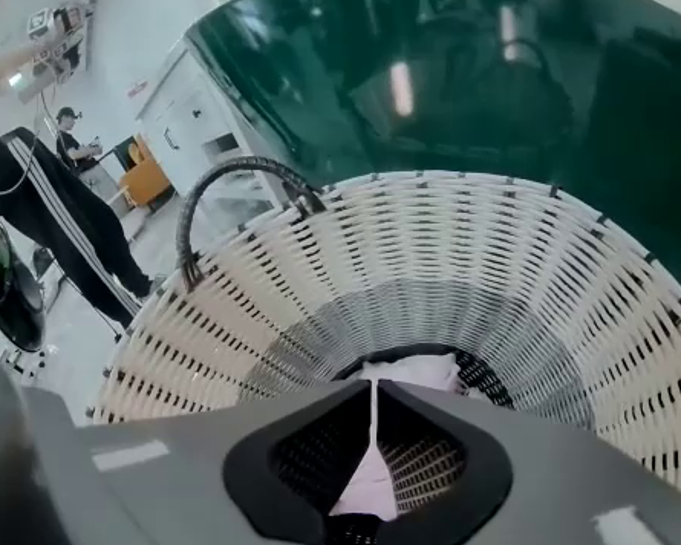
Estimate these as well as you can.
Assess if the spot at (427, 221) is at a larger distance from the camera than the spot at (465, 290).
A: Yes
B: No
B: No

Compute the norm of the vector from the spot at (355, 205) to the spot at (465, 290).
A: 11.9 inches
B: 6.4 inches
B: 6.4 inches

Estimate the distance between the camera and the spot at (530, 238).
A: 3.2 inches
B: 13.3 inches
C: 6.5 inches
D: 1.6 inches
C: 6.5 inches

What's the depth of the spot at (475, 186) in this frame?
A: 32.4 inches
B: 14.8 inches
C: 6.8 inches
C: 6.8 inches

In this photo, does the spot at (394, 181) lie less than 14 inches from the point the shot was taken from?
A: No
B: Yes
B: Yes

From where this photo was taken, how far away is the spot at (540, 253)?
A: 3.3 inches
B: 6.4 inches
B: 6.4 inches

Compute the depth of the spot at (355, 205) in camera coordinates.
A: 8.2 inches
B: 16.9 inches
C: 3.9 inches
A: 8.2 inches

